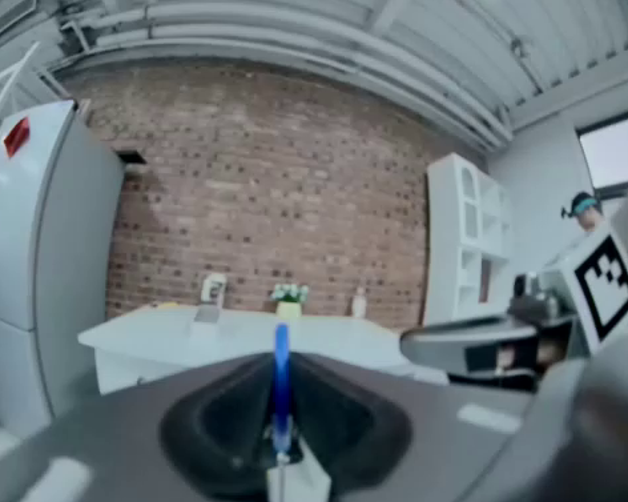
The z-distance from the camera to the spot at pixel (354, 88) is 142.6 cm.
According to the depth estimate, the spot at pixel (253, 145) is 109.7 cm from the camera.
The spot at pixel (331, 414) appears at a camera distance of 6.3 cm.
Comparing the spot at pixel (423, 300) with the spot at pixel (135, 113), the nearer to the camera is the spot at pixel (135, 113).
